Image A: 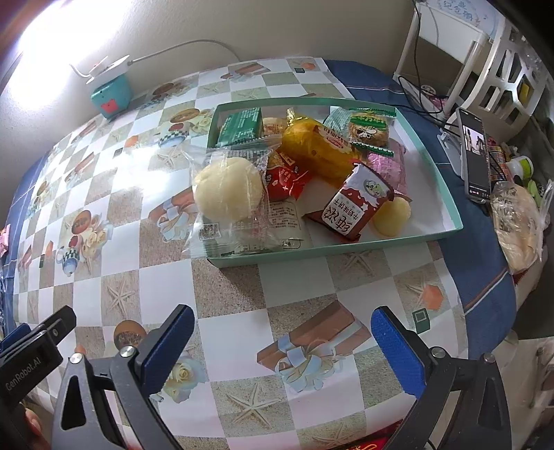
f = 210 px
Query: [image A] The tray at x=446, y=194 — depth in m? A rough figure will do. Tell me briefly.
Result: Around 0.21 metres.
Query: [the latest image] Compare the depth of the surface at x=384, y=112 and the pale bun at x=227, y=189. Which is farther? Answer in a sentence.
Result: The surface at x=384, y=112, it's more distant.
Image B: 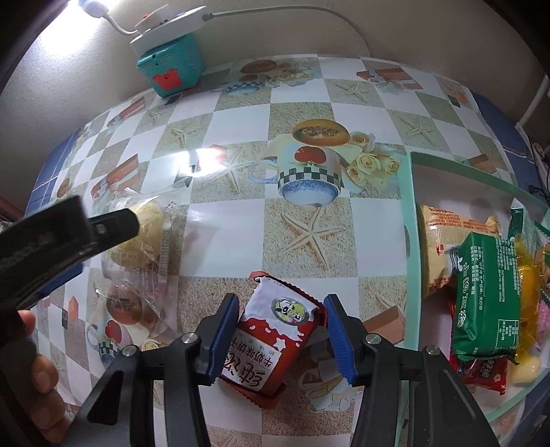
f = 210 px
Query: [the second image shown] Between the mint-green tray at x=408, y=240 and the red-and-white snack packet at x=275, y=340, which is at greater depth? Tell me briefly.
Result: the mint-green tray
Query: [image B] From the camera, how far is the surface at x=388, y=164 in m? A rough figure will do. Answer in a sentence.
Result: That's 0.16 metres.
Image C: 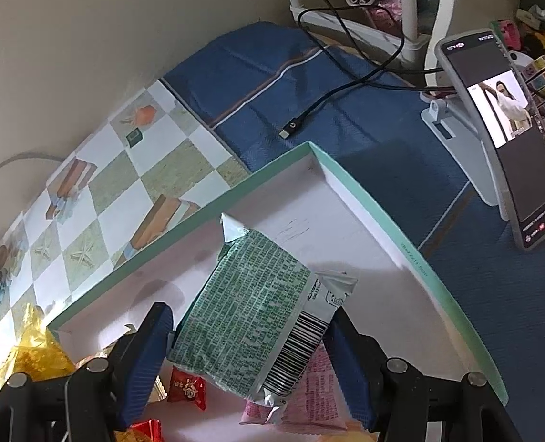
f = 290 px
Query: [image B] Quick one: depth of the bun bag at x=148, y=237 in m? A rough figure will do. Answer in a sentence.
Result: The bun bag at x=148, y=237 sits about 0.13 metres away.
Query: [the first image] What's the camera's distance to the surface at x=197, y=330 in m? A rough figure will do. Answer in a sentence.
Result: It's about 0.18 metres away.
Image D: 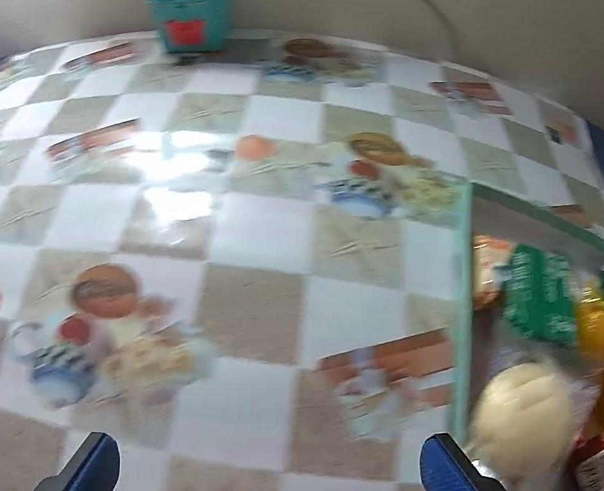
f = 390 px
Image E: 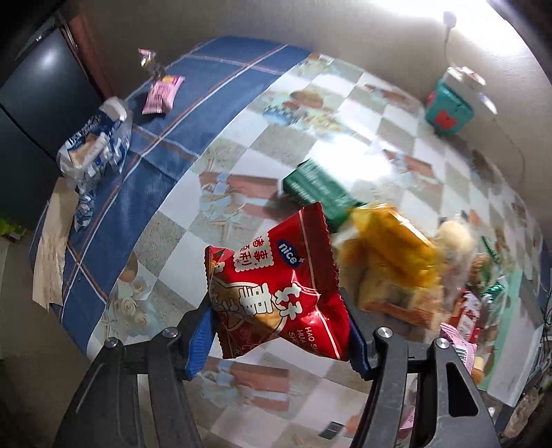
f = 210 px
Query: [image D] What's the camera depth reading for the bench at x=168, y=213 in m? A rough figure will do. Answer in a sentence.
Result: Its depth is about 0.27 metres.
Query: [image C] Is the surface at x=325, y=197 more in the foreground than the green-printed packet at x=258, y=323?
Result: No.
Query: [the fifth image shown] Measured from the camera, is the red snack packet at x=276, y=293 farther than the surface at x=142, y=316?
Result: No.
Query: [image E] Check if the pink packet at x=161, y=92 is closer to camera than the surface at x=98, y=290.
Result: No.
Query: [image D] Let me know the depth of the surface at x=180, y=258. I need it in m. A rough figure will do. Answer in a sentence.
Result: The camera is 0.25 metres from the surface at x=180, y=258.
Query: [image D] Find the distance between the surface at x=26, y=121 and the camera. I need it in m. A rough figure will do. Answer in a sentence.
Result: I'd say 0.33 metres.
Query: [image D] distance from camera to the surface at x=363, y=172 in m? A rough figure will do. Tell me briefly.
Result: Around 0.31 metres.
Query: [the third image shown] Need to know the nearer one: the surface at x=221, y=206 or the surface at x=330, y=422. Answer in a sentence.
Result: I'd say the surface at x=330, y=422.
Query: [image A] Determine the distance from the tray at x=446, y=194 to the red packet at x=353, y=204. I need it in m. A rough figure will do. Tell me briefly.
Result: Estimated: 0.16 metres.
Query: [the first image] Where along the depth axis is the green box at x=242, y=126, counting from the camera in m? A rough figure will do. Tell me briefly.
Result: Around 0.19 metres.
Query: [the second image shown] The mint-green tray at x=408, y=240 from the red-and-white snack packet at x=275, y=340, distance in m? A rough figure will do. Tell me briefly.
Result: Roughly 0.11 metres.
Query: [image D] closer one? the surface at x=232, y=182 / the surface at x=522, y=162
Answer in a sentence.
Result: That would be the surface at x=232, y=182.
